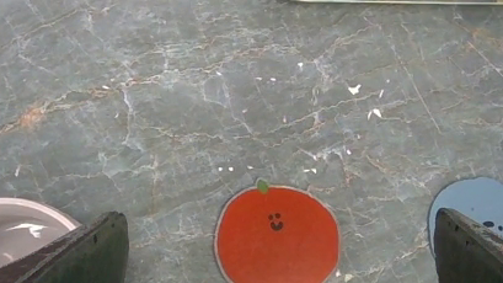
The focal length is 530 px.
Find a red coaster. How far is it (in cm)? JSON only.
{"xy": [278, 229], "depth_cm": 36.6}
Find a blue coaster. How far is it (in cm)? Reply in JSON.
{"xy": [477, 197], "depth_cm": 41.4}
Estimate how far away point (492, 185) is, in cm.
42.0
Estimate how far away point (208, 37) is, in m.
0.40
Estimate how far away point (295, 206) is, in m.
0.37
